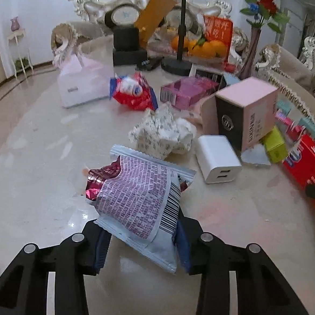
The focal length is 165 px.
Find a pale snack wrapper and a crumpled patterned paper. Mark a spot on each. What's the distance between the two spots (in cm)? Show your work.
Pale snack wrapper: pixel (142, 197), depth ≈ 9.1 cm
Crumpled patterned paper: pixel (160, 132), depth ≈ 14.6 cm
Difference in the image plane ≈ 5.1 cm
Depth difference = 14.6 − 9.1 = 5.5 cm
Straight-line distance = √(difference in the image plane² + depth difference²) = √(5.1² + 5.5²) = 7.5 cm
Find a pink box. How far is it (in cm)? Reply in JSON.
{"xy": [249, 111], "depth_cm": 13.3}
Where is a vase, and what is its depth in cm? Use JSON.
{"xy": [253, 51], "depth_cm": 30.3}
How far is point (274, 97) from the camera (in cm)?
13.3
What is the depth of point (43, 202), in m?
0.140
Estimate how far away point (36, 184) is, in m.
0.153
